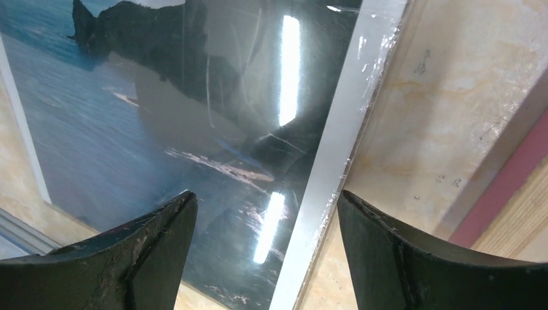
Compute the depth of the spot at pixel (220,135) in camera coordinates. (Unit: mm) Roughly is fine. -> 170 millimetres
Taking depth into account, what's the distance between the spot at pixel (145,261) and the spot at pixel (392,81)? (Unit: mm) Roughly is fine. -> 118 millimetres
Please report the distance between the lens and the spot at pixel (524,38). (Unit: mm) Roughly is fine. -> 98 millimetres
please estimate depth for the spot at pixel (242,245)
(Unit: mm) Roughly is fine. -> 205 millimetres
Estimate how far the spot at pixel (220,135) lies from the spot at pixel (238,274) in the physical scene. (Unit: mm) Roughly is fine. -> 118 millimetres
